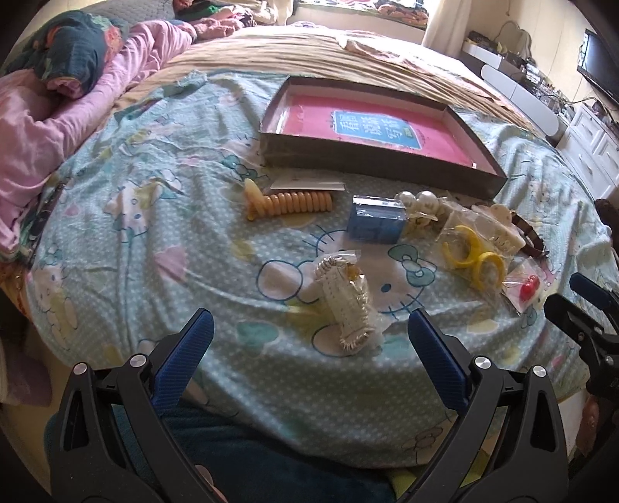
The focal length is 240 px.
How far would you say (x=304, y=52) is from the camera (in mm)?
579

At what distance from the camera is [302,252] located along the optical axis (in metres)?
0.179

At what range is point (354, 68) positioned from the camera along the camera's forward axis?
502 mm

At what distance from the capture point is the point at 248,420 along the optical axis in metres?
0.128

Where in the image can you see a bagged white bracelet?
[348,306]

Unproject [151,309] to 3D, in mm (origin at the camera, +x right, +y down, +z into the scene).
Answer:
(-121, 48, 150)

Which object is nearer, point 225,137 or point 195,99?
point 225,137

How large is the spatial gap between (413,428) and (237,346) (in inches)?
5.84

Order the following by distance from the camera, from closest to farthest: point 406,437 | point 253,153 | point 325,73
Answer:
point 406,437, point 253,153, point 325,73

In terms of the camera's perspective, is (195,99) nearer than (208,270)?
No

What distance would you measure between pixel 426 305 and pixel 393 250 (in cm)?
5.2

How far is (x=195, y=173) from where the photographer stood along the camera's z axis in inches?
8.81

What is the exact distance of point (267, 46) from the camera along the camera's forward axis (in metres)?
0.650

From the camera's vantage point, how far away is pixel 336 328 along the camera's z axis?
0.504 ft

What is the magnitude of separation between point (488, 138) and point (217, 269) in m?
0.512

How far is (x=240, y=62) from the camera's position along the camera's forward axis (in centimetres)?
50.9

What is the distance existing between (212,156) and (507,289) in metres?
0.340

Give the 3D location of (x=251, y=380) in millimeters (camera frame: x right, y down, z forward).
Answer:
(-39, 89, 138)
